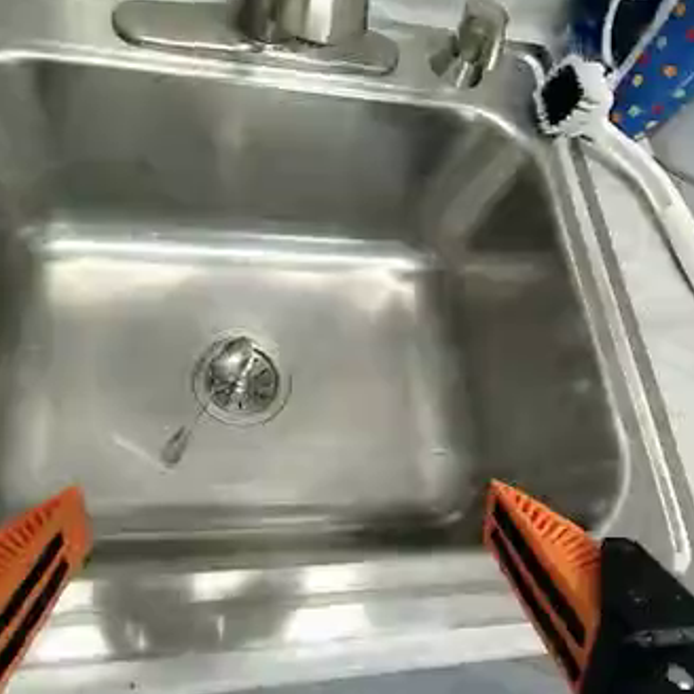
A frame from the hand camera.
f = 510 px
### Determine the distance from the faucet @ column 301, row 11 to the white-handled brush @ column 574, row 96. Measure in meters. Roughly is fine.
approximately 0.36 m

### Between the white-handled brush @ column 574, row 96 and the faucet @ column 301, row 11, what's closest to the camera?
the faucet

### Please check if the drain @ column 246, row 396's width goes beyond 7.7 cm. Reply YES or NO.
YES

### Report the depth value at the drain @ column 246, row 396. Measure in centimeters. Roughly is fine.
approximately 57 cm

